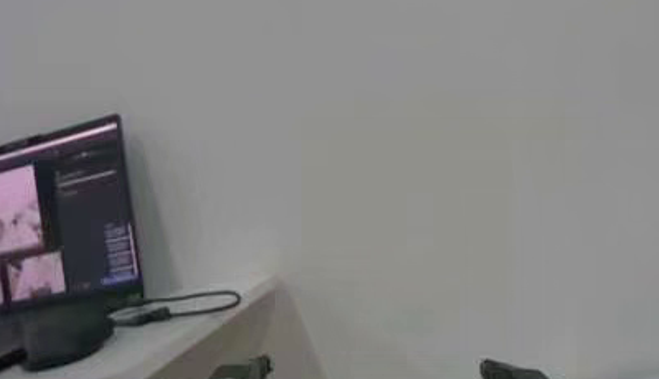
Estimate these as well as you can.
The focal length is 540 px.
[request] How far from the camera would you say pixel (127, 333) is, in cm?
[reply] 55.0 cm
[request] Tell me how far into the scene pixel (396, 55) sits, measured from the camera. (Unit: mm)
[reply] 677 mm
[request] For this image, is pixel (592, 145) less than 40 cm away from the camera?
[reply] No
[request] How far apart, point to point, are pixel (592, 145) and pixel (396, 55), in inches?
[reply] 10.1 in
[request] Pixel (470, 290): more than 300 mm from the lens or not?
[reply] Yes
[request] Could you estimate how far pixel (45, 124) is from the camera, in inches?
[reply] 32.5 in
